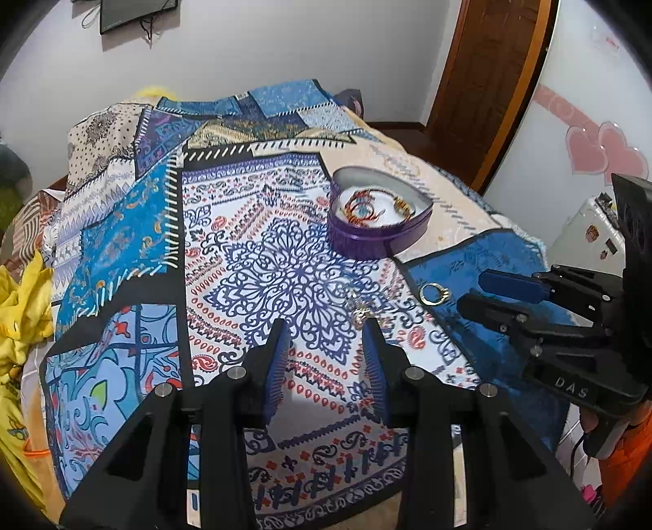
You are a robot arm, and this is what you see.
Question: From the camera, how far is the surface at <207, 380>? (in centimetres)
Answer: 10.9 cm.

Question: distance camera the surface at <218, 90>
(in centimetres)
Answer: About 102.0 cm.

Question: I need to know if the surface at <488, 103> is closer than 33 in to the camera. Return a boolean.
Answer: False

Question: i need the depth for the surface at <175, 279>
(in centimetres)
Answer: Somewhere near 15.6 cm.

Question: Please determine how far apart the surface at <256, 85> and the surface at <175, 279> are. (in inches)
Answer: My estimate is 55.5 in.

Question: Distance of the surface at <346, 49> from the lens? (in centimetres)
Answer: Approximately 112.7 cm.

